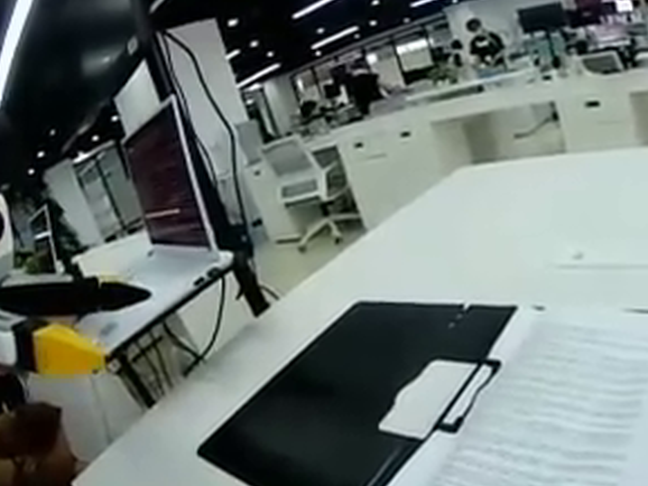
Operator: Quick one: depth of the folder located at (350, 399) in m? Number only.
Robot: 0.47
Operator: What's the additional depth of pixel (290, 276) compared with pixel (413, 164) in m? Number only.
Robot: 0.46
Operator: How much distance separates the camera from pixel (415, 254) in m? Number only.
Robot: 0.79
Operator: Camera distance of pixel (339, 471) in m? Number only.
Robot: 0.38
Operator: In three-dimensional space, how far apart are pixel (474, 207) and the folder located at (350, 399) in m? Number only.
Robot: 0.56
Operator: What depth would a depth sensor at the camera report for pixel (474, 207) in m? Number only.
Robot: 0.91
Operator: Find the depth of pixel (301, 50). [m] Number only.
Robot: 5.76
Operator: What's the range from the camera to pixel (238, 45) in m? Number only.
Robot: 5.58
